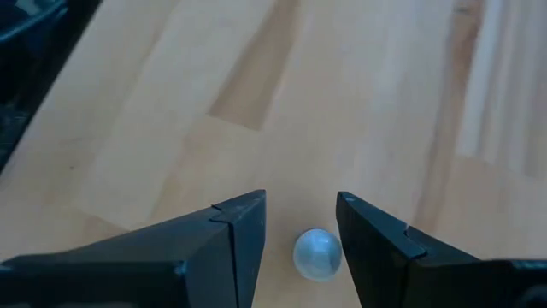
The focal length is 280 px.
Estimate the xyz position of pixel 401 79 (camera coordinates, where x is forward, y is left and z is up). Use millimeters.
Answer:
(146, -65, 40)

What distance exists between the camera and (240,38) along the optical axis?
163mm

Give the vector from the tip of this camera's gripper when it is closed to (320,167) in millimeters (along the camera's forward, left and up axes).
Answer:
(30, -10, 13)

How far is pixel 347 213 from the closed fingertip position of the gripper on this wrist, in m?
0.02

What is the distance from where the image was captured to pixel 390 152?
0.449 ft

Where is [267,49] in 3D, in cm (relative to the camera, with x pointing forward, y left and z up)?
(15.9, 0.7, 6.1)

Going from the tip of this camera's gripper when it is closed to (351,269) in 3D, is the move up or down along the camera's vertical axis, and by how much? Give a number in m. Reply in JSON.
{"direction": "down", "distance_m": 0.018}

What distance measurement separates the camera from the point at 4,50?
173 millimetres

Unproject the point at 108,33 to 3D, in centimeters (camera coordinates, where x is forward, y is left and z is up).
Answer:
(17.4, 10.7, 7.7)

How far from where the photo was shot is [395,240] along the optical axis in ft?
0.22

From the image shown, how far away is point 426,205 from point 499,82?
0.07 m

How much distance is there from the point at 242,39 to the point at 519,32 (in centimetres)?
14.9

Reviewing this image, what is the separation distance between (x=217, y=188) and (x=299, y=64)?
8.1cm

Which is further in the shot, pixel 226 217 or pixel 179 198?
pixel 179 198

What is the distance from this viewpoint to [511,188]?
12.7 cm

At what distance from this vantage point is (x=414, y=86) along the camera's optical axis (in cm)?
14.4

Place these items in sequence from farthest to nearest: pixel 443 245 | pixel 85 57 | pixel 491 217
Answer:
1. pixel 85 57
2. pixel 491 217
3. pixel 443 245

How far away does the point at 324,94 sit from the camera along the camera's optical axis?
0.15 metres

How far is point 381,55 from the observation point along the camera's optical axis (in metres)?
0.15

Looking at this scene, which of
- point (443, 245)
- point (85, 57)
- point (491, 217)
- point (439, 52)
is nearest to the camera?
point (443, 245)

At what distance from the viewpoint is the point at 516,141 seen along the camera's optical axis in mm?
132

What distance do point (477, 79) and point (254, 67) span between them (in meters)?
0.12

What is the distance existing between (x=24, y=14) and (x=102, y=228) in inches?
5.94

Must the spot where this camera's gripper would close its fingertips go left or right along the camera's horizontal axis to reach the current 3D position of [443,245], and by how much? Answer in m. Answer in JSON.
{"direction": "right", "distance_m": 0.028}

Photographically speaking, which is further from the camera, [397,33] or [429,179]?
[397,33]
